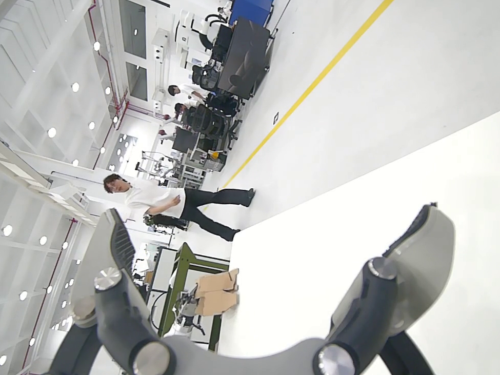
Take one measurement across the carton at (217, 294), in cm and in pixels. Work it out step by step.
True size ~ 13.1 cm
Endpoints: (216, 274), (218, 314)
Size in pixels = sqrt((218 - 216)**2 + (314 - 274)**2) = 40 px
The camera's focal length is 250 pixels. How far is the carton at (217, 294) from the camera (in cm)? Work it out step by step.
Depth = focal length * true size / size in pixels = 250 * 13.1 / 40 = 81.9 cm
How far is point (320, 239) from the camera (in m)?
0.48
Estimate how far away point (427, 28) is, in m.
1.08
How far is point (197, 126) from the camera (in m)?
3.50
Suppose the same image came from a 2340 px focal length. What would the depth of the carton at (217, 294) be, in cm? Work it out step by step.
Depth = focal length * true size / size in pixels = 2340 * 13.1 / 40 = 766.4 cm
